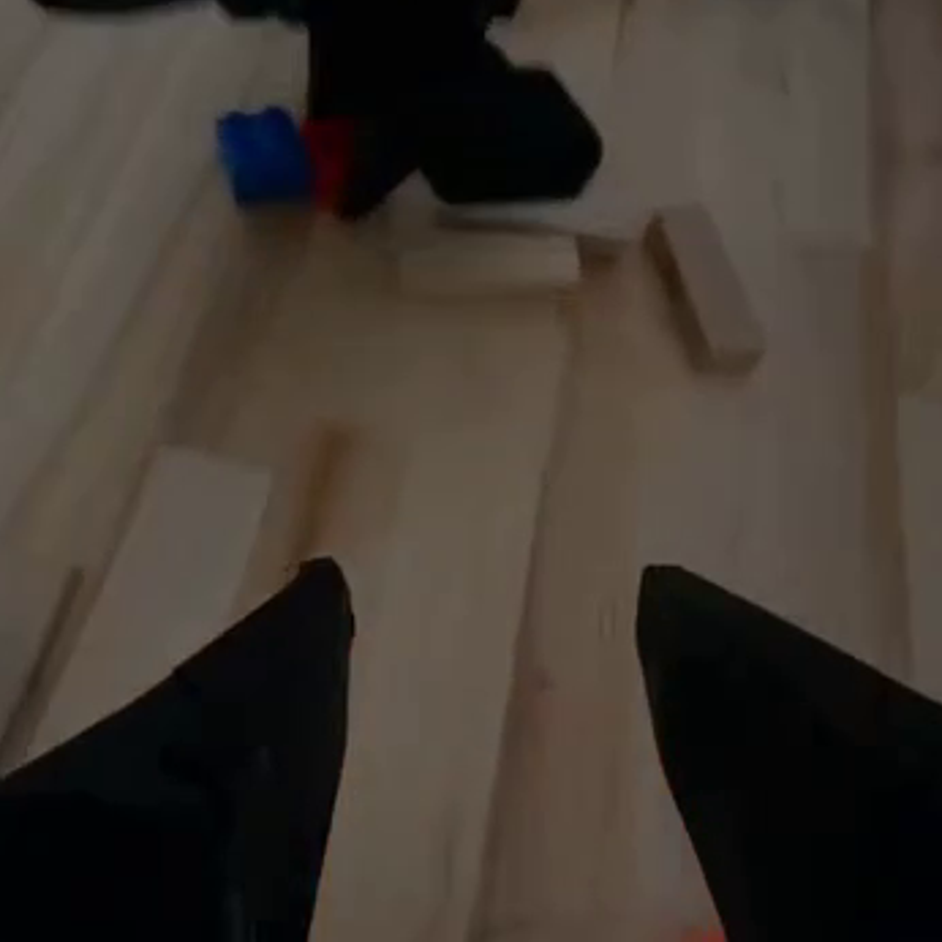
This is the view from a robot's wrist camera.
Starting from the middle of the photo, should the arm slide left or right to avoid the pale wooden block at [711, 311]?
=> Left.
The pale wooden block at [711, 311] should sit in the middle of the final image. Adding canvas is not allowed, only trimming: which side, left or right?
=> Left.
